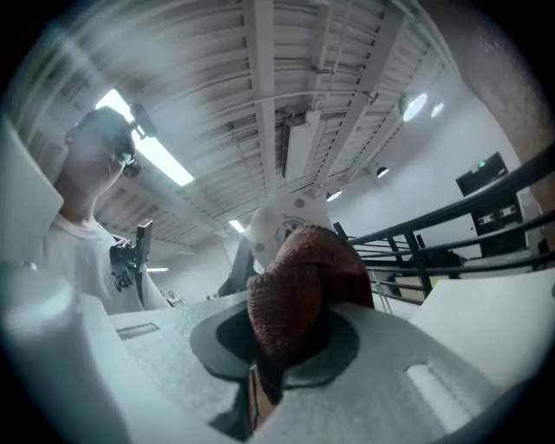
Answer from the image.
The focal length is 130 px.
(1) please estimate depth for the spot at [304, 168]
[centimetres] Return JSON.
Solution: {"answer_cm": 284.7}
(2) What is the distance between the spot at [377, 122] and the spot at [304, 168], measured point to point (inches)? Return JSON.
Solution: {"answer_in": 105.5}
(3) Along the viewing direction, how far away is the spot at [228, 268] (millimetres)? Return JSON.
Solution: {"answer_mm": 4450}
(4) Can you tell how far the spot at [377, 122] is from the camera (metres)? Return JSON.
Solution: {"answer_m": 2.596}
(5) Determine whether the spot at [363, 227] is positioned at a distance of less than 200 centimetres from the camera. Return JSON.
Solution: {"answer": false}
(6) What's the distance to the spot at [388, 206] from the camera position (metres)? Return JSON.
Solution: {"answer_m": 5.041}
